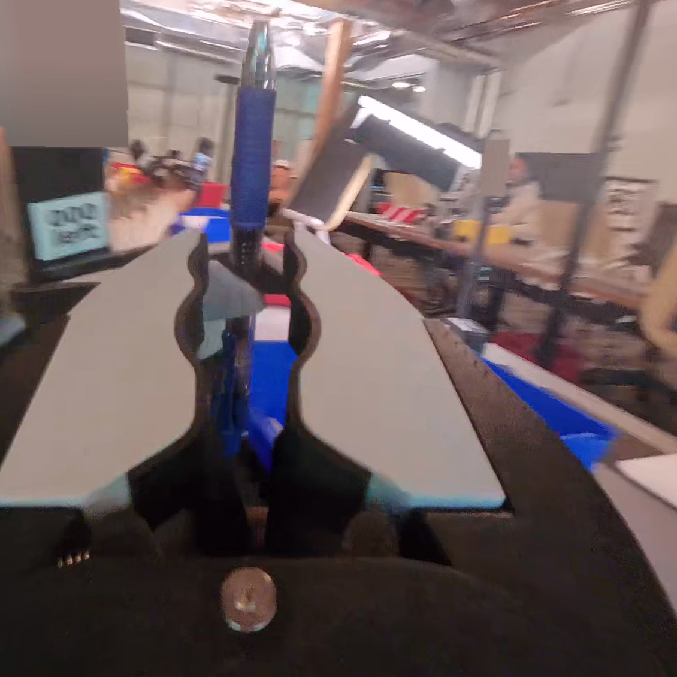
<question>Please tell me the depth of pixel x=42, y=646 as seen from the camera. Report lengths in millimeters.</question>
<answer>47 mm</answer>
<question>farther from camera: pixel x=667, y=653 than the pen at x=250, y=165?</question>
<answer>No</answer>
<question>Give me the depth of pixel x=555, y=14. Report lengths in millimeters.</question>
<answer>4765 mm</answer>
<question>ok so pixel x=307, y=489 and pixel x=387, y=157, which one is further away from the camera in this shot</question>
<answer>Pixel x=387, y=157</answer>
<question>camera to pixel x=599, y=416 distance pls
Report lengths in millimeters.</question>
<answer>820 mm</answer>
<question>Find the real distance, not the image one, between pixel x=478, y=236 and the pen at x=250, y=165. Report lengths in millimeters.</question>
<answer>1023 mm</answer>
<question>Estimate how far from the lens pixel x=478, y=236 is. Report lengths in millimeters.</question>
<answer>1081 mm</answer>
